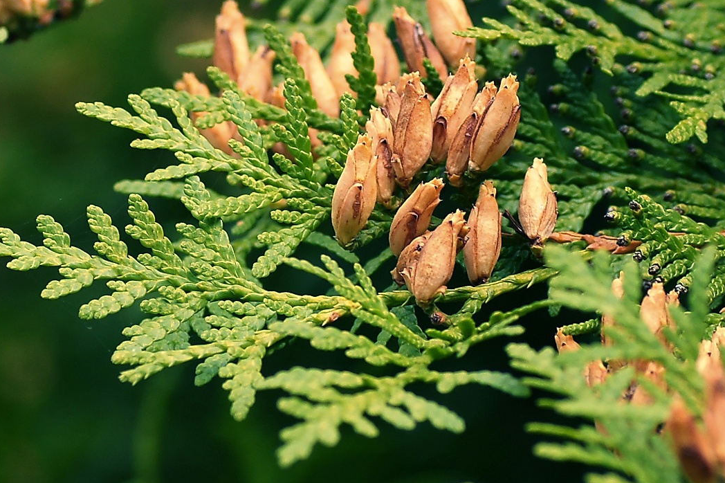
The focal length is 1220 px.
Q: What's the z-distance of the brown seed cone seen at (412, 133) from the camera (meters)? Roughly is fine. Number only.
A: 0.12
